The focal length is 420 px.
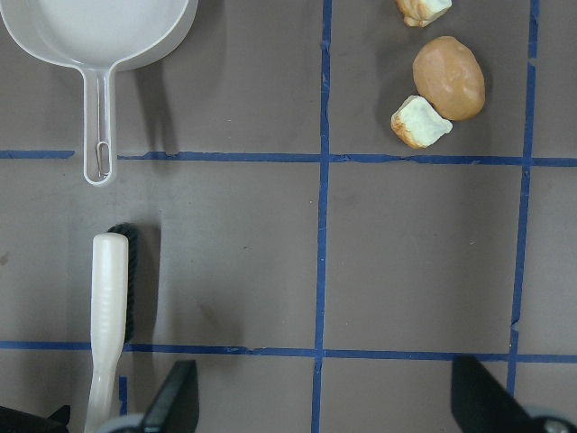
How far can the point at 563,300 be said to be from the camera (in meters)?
0.501

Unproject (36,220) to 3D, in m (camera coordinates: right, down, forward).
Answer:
(-0.312, 0.005, 0.515)

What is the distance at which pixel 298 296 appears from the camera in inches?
20.13

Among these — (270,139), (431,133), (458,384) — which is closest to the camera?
(458,384)

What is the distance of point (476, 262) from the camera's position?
50.1cm

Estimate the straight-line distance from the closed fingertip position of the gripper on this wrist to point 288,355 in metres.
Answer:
0.376

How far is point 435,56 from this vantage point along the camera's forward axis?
1.444 ft

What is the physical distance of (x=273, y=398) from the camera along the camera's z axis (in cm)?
52.3

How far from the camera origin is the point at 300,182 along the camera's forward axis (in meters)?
0.500

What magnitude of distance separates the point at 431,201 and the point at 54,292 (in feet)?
1.559

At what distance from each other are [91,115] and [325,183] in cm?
26.4

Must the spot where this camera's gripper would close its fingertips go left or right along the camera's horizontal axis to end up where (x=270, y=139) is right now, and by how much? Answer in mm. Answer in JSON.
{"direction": "left", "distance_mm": 36}

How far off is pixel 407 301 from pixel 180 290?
276mm

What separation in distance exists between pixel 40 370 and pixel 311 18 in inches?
21.54

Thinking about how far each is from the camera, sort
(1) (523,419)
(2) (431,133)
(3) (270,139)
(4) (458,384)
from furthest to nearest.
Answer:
(3) (270,139)
(2) (431,133)
(4) (458,384)
(1) (523,419)

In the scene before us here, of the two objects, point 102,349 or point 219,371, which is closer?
point 102,349

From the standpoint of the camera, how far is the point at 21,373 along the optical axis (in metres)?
0.531

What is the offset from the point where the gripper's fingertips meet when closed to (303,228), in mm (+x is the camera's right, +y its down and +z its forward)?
(4, -43, 344)

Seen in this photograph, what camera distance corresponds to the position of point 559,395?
510mm

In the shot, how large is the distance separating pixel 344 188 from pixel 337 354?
0.204 m

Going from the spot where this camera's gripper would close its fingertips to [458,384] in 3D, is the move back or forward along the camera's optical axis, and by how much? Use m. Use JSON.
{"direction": "back", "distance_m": 0.021}

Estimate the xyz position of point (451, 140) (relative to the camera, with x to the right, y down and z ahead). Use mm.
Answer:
(188, -89, 491)

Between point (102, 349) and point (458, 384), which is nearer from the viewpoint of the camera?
point (458, 384)

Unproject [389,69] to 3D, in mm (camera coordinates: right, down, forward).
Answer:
(115, -170, 486)

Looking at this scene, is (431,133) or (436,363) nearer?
(431,133)

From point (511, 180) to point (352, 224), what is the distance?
193 mm

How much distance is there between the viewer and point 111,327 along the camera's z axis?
0.465m
